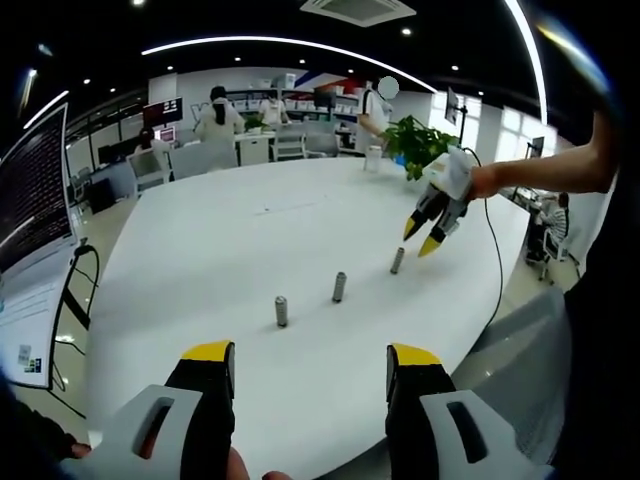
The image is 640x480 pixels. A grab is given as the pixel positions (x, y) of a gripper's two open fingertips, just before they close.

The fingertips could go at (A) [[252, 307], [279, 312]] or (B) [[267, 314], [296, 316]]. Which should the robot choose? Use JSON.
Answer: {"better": "B", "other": "finger_hits_object"}

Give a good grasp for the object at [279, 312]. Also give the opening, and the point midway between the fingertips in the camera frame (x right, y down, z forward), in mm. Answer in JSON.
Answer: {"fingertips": [[271, 302], [292, 326]], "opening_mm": 52, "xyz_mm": [-45, 89, 278]}

